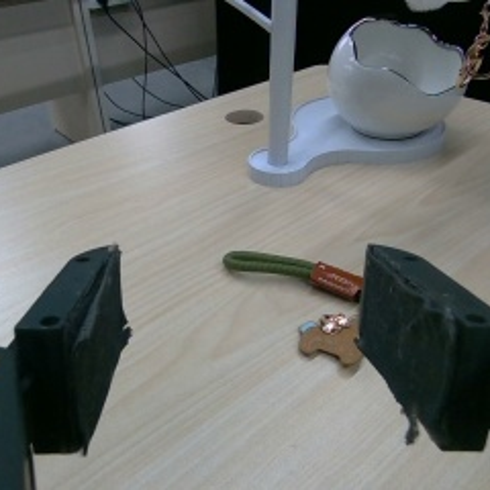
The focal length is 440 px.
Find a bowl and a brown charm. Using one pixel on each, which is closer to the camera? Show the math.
Bowl: pixel (393, 86), depth: about 40.4 cm
Brown charm: pixel (331, 341), depth: about 26.7 cm
Compare the depths: 26.7 < 40.4
Closer: brown charm
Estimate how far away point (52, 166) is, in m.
0.479
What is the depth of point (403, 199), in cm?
39.3
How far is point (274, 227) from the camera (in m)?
0.369
